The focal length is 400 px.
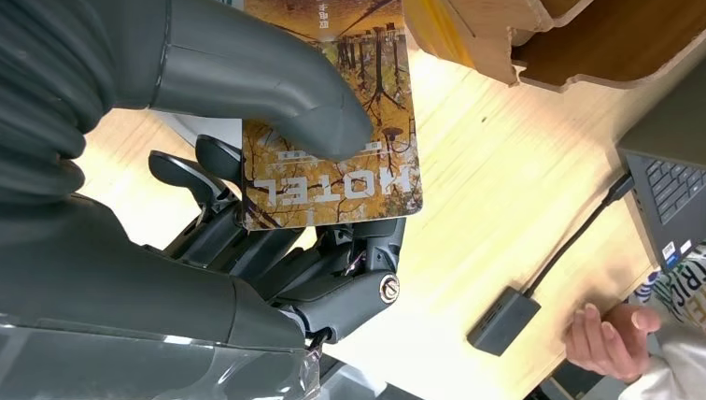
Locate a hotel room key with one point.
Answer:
(338, 186)

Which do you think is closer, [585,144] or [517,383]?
[585,144]

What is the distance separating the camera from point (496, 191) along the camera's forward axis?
335 mm

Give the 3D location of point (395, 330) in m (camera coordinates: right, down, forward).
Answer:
(0.039, 0.117, 0.362)

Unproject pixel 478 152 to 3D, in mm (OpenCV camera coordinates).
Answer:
(98, -37, 312)

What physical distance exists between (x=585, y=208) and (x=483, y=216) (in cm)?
11.8

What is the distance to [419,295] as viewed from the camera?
35.4 cm

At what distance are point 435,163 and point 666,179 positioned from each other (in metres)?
0.232

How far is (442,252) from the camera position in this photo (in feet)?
1.119

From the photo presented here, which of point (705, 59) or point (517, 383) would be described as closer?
point (705, 59)

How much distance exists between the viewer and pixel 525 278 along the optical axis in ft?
1.291

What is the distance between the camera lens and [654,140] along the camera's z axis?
0.301m

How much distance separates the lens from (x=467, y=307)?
0.384 metres

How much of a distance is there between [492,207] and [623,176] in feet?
0.444

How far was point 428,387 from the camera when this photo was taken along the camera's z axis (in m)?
0.419

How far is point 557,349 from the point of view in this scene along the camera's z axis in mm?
468

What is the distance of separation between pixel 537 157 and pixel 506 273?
11.7 cm
